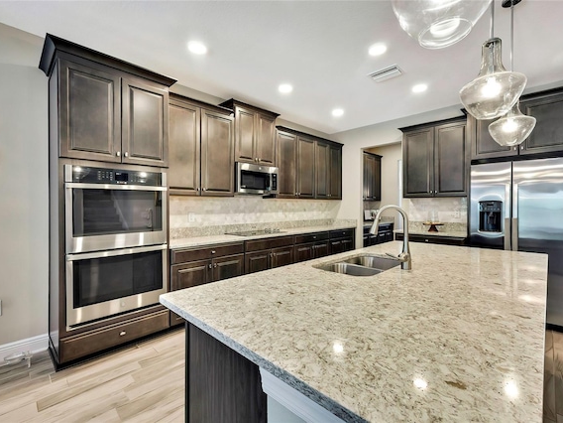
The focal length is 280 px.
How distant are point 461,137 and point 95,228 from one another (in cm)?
439

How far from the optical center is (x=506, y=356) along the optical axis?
2.36 feet

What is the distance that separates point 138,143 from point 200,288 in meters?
1.81

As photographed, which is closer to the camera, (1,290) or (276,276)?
(276,276)

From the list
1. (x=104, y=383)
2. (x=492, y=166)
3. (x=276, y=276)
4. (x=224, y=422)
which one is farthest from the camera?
(x=492, y=166)

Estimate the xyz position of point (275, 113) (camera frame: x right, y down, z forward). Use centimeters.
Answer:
(-10, -143, 409)

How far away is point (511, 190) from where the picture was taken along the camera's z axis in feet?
10.5

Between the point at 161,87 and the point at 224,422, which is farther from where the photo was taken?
the point at 161,87

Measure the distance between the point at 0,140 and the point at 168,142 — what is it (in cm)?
129

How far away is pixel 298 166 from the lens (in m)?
4.65

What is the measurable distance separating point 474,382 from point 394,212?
630 centimetres

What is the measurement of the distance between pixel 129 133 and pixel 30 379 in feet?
6.71

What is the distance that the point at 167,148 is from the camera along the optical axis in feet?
9.03

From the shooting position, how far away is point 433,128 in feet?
13.2

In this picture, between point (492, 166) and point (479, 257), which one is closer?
point (479, 257)

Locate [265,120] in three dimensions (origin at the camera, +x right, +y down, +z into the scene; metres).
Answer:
(-0.24, -1.30, 4.01)

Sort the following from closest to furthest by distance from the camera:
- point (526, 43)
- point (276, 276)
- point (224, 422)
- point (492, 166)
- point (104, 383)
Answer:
1. point (224, 422)
2. point (276, 276)
3. point (104, 383)
4. point (526, 43)
5. point (492, 166)

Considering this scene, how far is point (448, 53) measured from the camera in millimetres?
2592

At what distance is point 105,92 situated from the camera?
2.36 meters

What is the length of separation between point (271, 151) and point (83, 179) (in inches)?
95.8

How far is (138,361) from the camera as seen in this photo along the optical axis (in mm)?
2288

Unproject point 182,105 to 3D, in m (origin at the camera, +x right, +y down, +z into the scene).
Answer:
(-1.09, -1.17, 3.09)

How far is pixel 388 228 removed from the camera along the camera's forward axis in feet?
19.7
